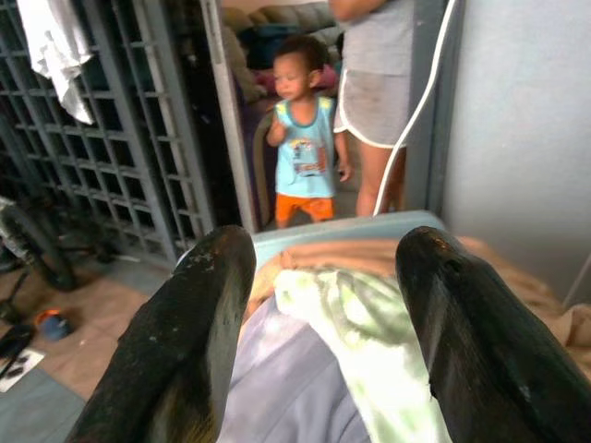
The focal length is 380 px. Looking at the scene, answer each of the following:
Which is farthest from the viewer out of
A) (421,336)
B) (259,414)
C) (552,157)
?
(552,157)

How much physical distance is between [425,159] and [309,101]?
54.5 centimetres

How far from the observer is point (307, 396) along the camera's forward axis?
283 mm

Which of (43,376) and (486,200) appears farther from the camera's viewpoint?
(43,376)

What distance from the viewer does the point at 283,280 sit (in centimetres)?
35.9

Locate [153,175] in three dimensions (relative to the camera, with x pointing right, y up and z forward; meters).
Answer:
(-0.495, 0.141, 1.271)

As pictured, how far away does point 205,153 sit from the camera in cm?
121.9

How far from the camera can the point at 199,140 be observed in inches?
46.62

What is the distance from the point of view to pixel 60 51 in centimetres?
110.8

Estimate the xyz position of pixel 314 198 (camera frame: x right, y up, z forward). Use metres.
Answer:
(0.056, 0.069, 1.403)

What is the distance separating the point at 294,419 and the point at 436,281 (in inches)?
9.59

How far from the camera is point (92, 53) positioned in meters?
1.137

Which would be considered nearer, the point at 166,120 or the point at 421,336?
the point at 421,336

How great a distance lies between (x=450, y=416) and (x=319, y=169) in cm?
128.1

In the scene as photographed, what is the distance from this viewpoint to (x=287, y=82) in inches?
46.11

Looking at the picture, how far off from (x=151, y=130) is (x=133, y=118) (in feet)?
0.208

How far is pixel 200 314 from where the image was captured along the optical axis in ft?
0.207

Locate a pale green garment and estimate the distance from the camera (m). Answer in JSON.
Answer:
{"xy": [369, 332], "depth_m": 0.285}
